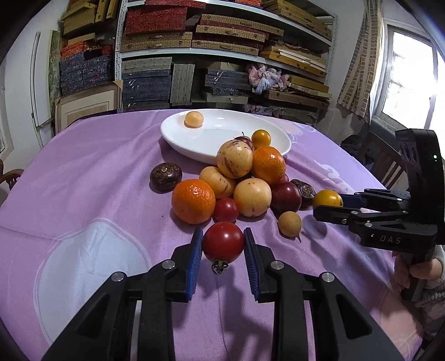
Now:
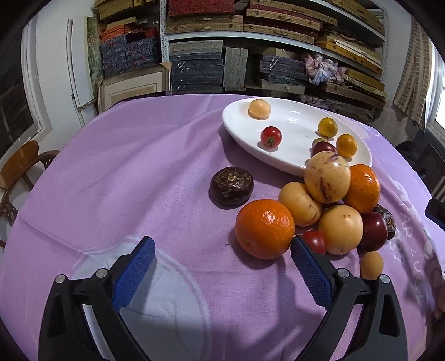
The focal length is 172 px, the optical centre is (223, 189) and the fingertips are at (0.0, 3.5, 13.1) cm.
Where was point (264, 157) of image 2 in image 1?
[191, 153]
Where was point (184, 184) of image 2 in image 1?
[131, 179]
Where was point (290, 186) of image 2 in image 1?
[206, 168]
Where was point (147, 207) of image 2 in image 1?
[105, 198]
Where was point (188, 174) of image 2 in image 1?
[134, 172]
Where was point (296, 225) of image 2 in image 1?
[217, 197]
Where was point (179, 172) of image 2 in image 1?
[128, 171]
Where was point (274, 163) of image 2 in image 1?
[198, 157]
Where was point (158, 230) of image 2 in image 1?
[113, 212]
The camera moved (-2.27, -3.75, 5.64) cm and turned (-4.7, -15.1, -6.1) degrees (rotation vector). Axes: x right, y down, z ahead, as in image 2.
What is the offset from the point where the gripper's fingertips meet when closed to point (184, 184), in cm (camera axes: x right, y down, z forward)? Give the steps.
In image 1: (131, 179)
Lens distortion: too large to triangulate
Depth ≈ 17.5 cm
Right of the camera = (x - centre x) · depth / focal length = (184 - 223) · 17.5 / 172 = -4.0 cm
Down from the camera = (y - centre y) · depth / focal length = (184 - 189) · 17.5 / 172 = -0.5 cm
Offset = (right, down, depth) - fingertips = (-4.0, -0.5, 17.5) - (0.0, 3.5, 13.1) = (-4.0, -4.0, 4.4) cm
Would closing now pinch that exact spot? no
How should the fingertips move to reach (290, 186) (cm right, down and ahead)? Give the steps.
In image 1: (206, 168)
Lens distortion: too large to triangulate
Depth ≈ 14.3 cm
Right of the camera ≈ 5.9 cm
Down from the camera ≈ -0.3 cm
Offset = (right, down, depth) - fingertips = (5.9, -0.3, 14.3) - (0.0, 3.5, 13.1) = (5.9, -3.8, 1.2) cm
Would closing now pinch that exact spot? no
